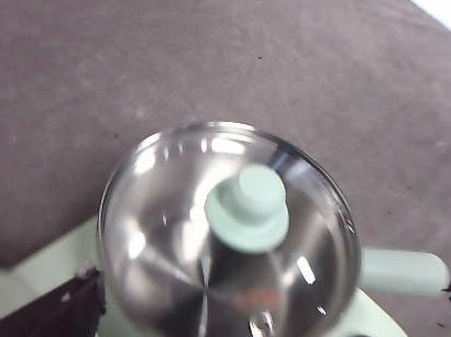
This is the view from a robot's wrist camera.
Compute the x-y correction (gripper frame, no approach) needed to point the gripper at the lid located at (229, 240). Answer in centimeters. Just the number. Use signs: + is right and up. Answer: (-2.8, -6.4)
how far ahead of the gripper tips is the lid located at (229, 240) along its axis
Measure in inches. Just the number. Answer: 5.2
